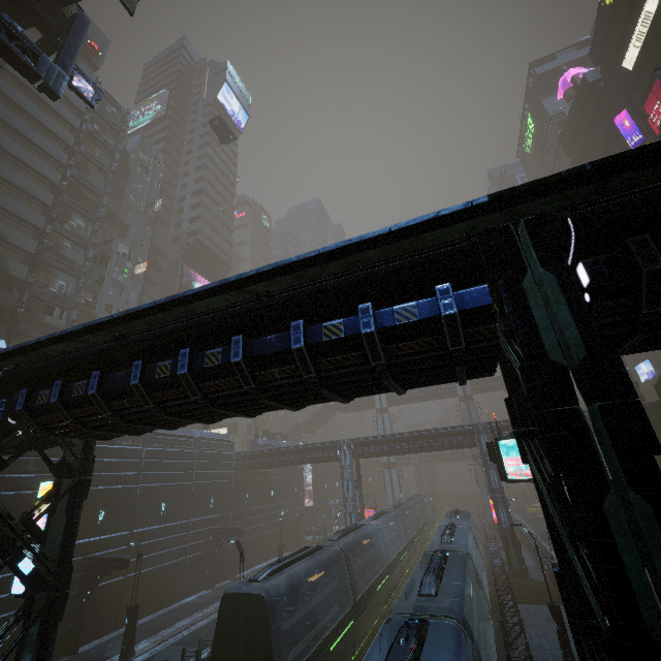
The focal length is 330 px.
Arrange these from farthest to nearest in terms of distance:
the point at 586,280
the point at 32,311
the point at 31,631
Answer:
1. the point at 32,311
2. the point at 31,631
3. the point at 586,280

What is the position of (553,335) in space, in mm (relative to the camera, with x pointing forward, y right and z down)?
(4609, 3104, 65)

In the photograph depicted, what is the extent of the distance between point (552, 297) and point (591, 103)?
191 feet

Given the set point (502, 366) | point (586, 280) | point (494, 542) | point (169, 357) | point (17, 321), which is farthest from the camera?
point (494, 542)

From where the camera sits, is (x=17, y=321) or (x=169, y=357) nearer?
(x=169, y=357)

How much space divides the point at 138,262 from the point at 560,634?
5462cm

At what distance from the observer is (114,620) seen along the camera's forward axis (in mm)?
22844

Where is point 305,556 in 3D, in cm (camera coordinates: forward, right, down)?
(1630, -125, 1113)

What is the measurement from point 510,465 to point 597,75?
57.1m

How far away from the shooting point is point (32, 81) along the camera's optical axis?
14.2 meters

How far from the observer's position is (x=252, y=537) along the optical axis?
37719 mm

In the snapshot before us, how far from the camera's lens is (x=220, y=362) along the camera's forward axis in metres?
6.72

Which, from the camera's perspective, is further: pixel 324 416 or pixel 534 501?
pixel 534 501

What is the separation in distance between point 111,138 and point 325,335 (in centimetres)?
5827

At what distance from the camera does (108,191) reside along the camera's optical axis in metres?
42.2

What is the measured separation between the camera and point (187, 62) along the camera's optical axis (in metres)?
73.6

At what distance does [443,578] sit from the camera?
15.8 m

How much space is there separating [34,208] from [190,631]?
130ft

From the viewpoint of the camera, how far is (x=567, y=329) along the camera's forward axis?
15.0ft

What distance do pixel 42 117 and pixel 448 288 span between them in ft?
163

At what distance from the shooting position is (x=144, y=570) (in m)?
25.3

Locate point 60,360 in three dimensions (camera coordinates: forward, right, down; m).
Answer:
(8.34, -6.81, 0.77)

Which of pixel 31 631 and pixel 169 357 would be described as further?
pixel 31 631
